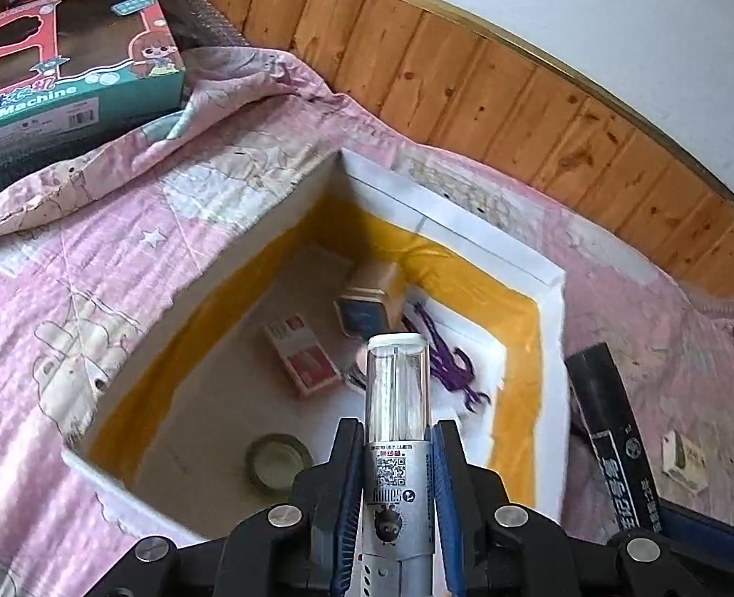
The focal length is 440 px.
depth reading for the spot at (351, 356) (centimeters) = 36.8
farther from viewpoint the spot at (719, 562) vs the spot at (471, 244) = spot at (471, 244)
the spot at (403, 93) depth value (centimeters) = 64.2
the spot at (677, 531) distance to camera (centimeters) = 8.9
